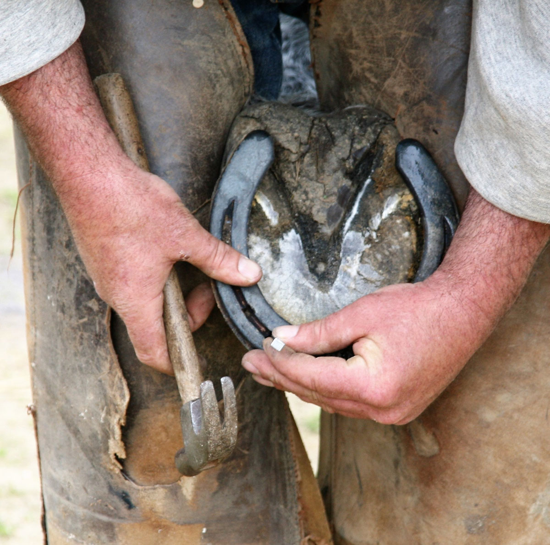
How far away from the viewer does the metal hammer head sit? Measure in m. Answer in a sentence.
Looking through the camera, the metal hammer head is about 0.586 m away.

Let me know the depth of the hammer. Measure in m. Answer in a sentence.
The z-distance from the camera to the hammer is 0.614 m.

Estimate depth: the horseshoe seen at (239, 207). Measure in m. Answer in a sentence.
Seen from the camera, the horseshoe seen at (239, 207) lies at a depth of 0.634 m.

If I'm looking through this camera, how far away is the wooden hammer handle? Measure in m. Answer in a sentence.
In camera coordinates, the wooden hammer handle has a depth of 0.619 m.

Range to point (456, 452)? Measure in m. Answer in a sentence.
Seen from the camera, point (456, 452) lies at a depth of 0.689 m.

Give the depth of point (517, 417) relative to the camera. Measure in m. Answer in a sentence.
Point (517, 417) has a depth from the camera of 0.674 m.

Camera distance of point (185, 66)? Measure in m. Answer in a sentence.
The z-distance from the camera to point (185, 66) is 0.657 m.

